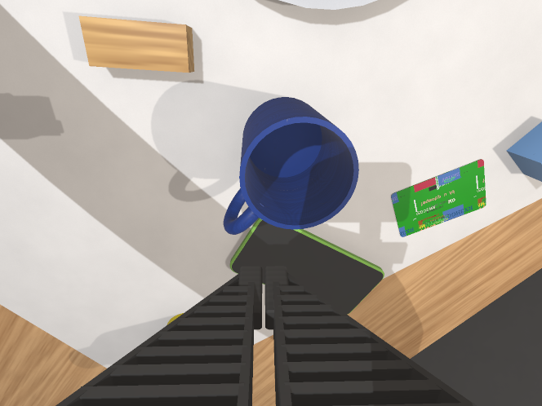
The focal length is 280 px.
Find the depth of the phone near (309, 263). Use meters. 0.286
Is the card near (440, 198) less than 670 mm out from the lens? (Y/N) Y
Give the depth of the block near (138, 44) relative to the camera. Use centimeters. 18.0
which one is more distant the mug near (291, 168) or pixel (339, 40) mug near (291, 168)
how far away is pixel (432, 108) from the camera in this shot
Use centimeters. 23.2
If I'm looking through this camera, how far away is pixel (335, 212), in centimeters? 17.3
